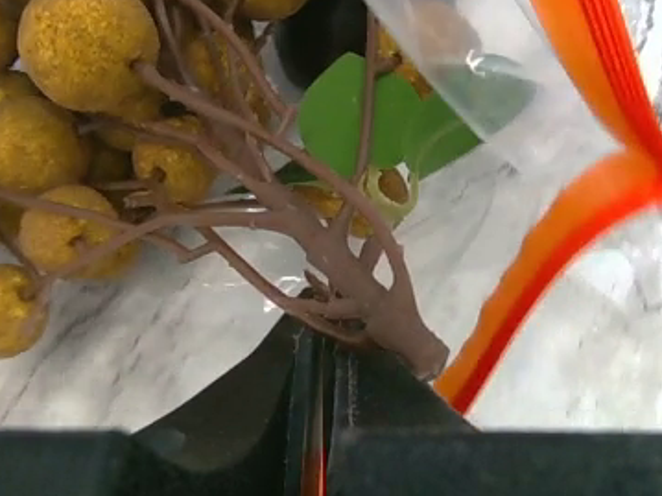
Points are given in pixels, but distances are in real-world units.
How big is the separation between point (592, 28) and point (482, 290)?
149mm

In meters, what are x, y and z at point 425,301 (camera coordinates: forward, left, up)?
(0.231, -0.030, -0.017)

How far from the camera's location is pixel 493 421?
8.74 inches

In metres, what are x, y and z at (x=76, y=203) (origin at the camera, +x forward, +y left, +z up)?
(0.170, 0.059, 0.010)

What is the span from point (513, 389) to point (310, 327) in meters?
0.128

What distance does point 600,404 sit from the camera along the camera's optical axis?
0.232 meters

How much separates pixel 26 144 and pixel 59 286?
5.5cm

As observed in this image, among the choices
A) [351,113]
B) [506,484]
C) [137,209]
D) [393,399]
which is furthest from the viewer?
[137,209]

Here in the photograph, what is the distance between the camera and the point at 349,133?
0.157 meters

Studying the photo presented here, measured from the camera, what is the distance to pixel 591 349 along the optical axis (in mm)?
238

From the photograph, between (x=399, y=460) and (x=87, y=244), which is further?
(x=87, y=244)

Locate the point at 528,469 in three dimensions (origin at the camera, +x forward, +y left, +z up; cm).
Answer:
(3.3, -0.9, -1.0)

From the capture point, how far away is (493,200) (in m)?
0.250

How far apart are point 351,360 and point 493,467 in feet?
0.232

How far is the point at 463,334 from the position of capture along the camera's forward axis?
0.230 m

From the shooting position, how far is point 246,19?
7.27 inches

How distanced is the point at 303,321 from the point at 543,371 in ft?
0.442

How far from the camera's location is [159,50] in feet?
0.526

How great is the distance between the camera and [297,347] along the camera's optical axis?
108mm

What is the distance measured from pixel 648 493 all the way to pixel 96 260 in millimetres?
157

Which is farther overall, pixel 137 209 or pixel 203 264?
pixel 203 264

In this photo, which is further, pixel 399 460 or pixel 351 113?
pixel 351 113

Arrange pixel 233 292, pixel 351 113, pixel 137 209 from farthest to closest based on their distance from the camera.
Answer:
1. pixel 233 292
2. pixel 137 209
3. pixel 351 113
